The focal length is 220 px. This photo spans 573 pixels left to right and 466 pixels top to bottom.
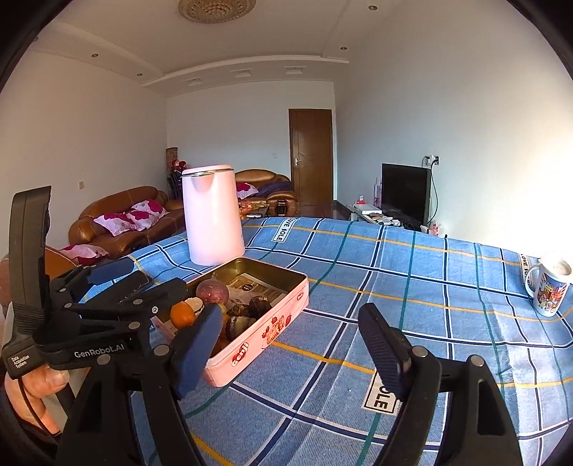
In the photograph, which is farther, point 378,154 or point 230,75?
point 230,75

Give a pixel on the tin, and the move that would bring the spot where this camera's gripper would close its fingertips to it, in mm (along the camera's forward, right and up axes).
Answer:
[258,331], offset (104, -36, -59)

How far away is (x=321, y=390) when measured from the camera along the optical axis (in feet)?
0.617

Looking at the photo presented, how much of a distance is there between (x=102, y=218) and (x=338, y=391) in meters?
2.631

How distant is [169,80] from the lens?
2.720 metres

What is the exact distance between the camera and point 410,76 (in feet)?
4.391

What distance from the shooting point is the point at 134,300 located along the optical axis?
11.2 centimetres

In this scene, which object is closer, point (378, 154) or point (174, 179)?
point (378, 154)

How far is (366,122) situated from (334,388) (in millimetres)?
3218

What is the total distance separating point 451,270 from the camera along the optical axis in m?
0.354

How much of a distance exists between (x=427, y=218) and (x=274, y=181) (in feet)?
9.507

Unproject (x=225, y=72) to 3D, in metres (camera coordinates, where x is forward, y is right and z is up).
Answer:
(2.923, -1.162, 3.155)

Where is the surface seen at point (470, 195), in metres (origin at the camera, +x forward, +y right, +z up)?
(1.065, 1.204, 0.338)

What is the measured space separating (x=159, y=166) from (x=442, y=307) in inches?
186.23

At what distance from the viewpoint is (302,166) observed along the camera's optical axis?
4359 mm

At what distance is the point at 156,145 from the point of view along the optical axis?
3.451m

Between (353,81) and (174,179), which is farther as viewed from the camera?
(174,179)

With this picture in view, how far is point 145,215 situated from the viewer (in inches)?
91.29
